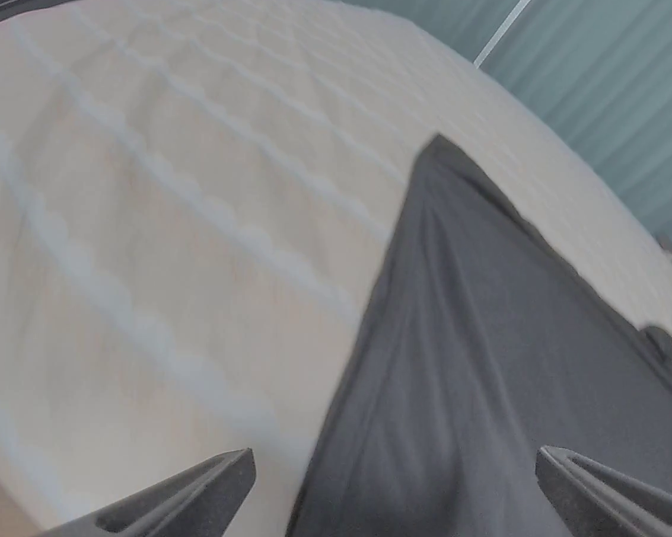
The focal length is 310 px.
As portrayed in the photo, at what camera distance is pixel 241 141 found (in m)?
0.223

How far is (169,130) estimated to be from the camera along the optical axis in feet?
0.669

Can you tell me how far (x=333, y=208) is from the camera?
214 mm

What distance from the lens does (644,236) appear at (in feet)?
2.574

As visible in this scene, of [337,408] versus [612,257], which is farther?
[612,257]

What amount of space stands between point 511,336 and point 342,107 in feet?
0.902

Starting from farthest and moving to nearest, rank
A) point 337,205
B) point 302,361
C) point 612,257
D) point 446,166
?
point 612,257, point 446,166, point 337,205, point 302,361

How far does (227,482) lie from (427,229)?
211 mm

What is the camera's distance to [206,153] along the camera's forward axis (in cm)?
20.4

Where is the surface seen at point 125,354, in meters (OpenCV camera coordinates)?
(-0.092, 0.034, 0.118)

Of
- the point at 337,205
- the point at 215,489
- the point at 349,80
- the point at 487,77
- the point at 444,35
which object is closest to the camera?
the point at 215,489

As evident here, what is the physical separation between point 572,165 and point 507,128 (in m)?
0.363

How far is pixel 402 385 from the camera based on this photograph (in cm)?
14.7

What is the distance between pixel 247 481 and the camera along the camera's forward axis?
0.285 feet

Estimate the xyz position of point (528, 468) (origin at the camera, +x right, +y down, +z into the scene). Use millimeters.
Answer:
(112, 120, 137)

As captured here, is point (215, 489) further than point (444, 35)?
No

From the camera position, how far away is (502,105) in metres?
0.711

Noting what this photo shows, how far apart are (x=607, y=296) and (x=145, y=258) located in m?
0.503

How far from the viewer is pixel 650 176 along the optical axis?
100.5 cm

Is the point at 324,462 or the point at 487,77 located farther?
the point at 487,77

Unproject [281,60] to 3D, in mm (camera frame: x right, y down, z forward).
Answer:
(-71, -245, 333)

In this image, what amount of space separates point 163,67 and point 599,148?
5.526ft

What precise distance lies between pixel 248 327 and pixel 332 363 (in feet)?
0.145
